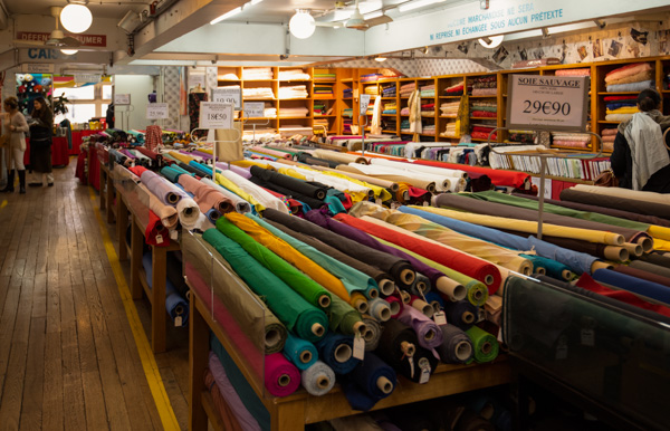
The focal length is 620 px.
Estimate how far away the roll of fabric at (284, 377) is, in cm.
184.7
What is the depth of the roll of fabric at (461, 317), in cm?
218.0
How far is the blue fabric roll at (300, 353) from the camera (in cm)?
187.1
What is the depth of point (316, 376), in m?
1.870
